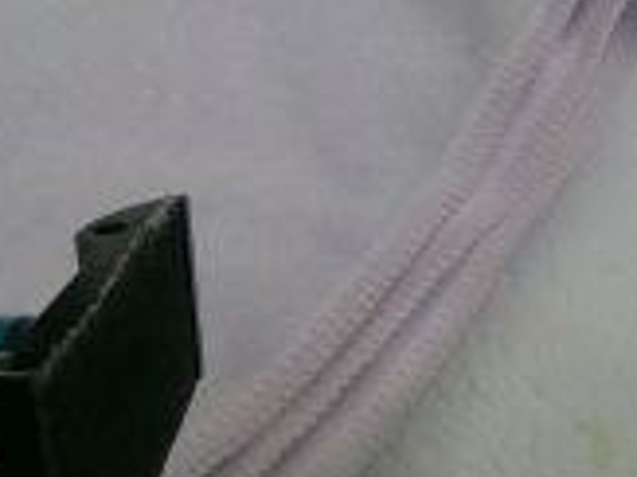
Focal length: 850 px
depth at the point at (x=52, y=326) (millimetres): 76
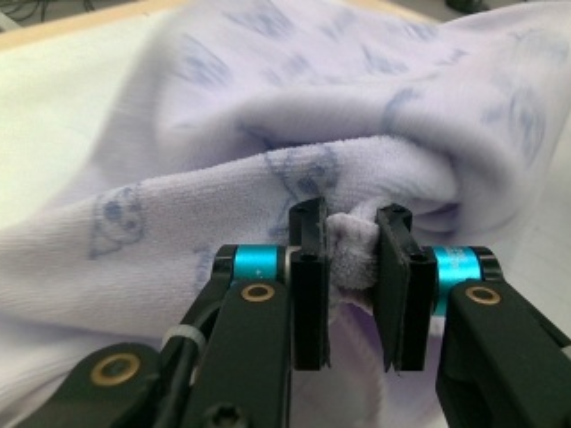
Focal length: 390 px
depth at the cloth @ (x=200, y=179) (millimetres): 100
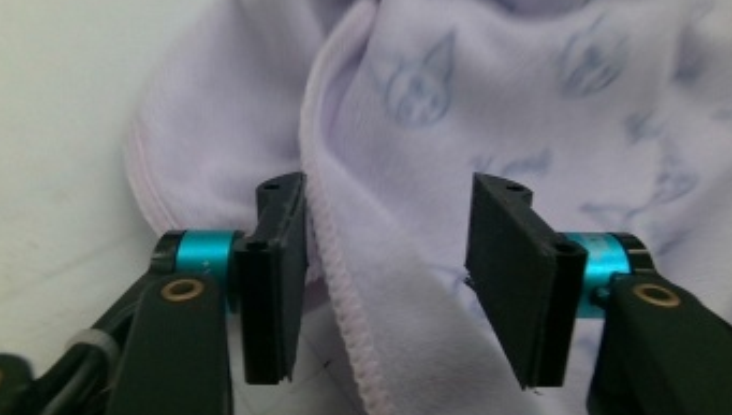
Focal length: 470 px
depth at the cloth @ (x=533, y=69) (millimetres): 170
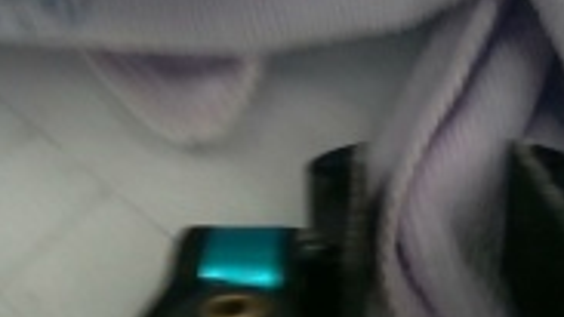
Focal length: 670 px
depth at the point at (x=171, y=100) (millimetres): 125
